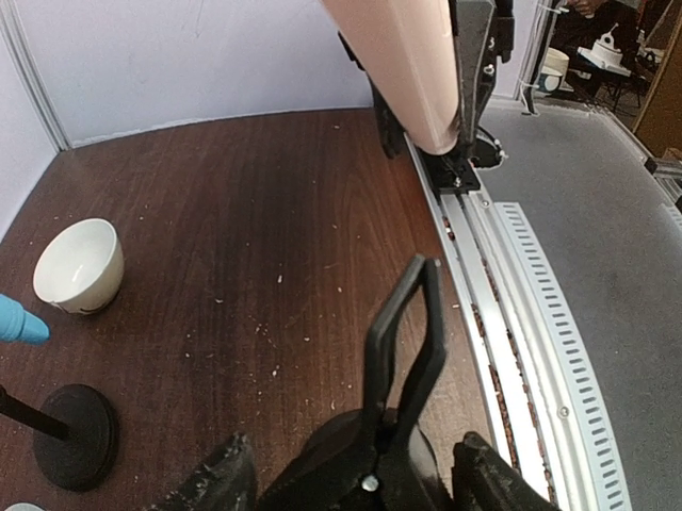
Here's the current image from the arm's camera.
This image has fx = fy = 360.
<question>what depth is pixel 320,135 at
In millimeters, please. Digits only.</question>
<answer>543</answer>
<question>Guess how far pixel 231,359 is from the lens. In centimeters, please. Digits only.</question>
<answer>31.7</answer>
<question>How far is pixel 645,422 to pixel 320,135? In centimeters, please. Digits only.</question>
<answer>58.3</answer>
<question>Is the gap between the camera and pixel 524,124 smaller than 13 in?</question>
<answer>no</answer>
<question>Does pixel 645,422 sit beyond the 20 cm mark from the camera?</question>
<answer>yes</answer>
